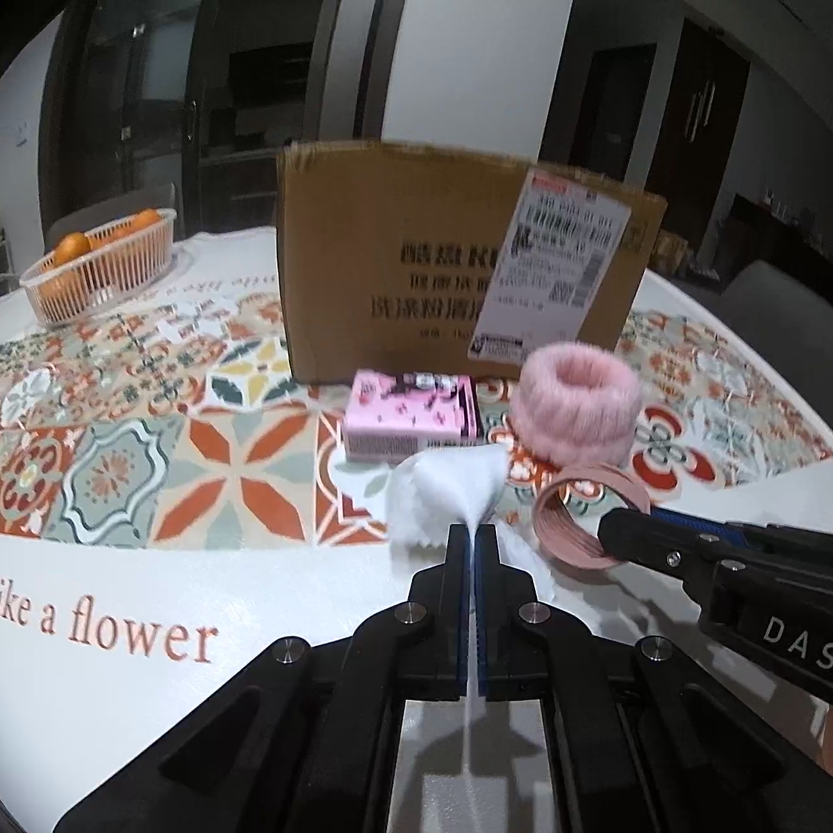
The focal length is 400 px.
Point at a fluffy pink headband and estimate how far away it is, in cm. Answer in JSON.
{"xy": [577, 403], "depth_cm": 19.6}
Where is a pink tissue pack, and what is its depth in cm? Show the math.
Location: (395, 418)
Edges: (345, 415), (480, 417)
Size in the image = √((480 − 345)² + (417 − 415)²) = 135 px
Real size ≈ 6.9 cm
Depth = focal length × real size ÷ size in the image = 400 × 6.9 ÷ 135 = 20.4 cm
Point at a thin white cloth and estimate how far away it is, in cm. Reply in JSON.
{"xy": [441, 487], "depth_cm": 13.1}
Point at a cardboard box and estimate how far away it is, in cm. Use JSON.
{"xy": [387, 235], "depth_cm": 18.7}
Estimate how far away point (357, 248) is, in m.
0.19
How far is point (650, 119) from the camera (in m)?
1.80
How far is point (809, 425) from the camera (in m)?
0.34
